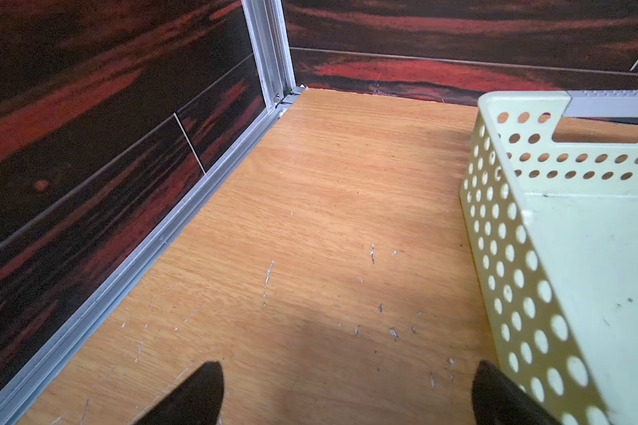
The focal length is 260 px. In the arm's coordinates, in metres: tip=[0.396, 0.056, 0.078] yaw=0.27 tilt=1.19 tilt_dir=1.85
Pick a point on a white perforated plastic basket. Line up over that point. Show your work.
White perforated plastic basket: at (585, 230)
Going straight down, the gripper lands at: (346, 414)
Offset right in the image ≈ 0.198 m
Offset up in the image ≈ 0.113 m
Image right, in the arm's axes = (cos(yaw), sin(yaw)) = (cos(0.27), sin(0.27)) = (0.964, 0.267)
Image up, in the arm's axes = (-sin(yaw), cos(yaw)) = (-0.267, 0.964)
Move = offset right * image right + offset up * image up = 0.198 * (0.964, 0.267) + 0.113 * (-0.267, 0.964) = (0.161, 0.162) m
Goal = tip + move = (0.396, 0.056) + (0.161, 0.162) = (0.557, 0.218) m
Distance to move = sqrt(0.161^2 + 0.162^2) = 0.228 m
Lined up before moving (within 0.02 m)? 0.228 >= 0.02, so no
